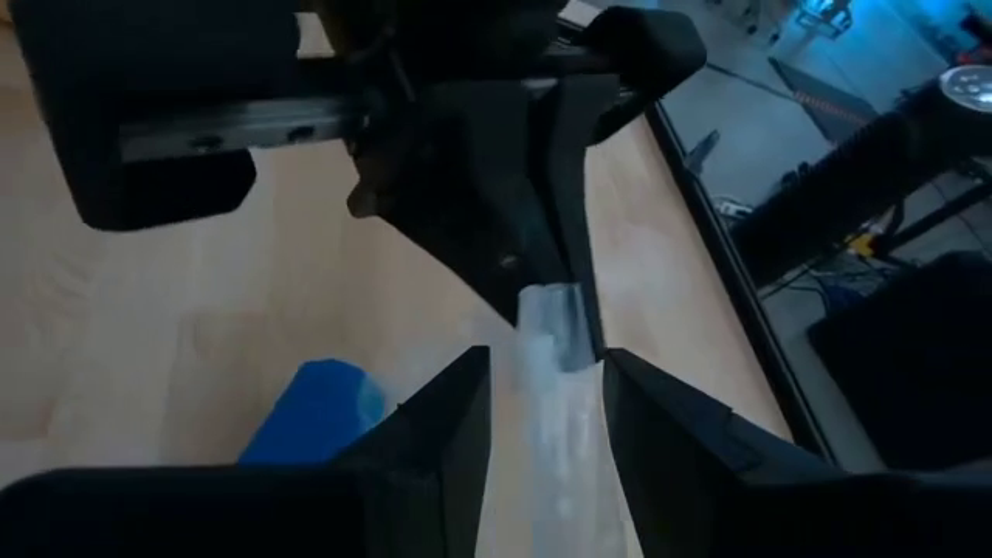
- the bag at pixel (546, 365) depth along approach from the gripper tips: 1.9 centimeters
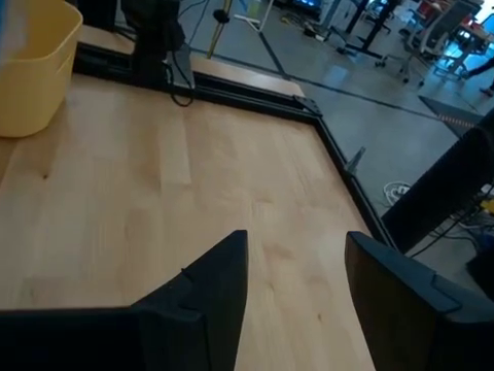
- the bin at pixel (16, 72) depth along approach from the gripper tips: 26.3 centimeters
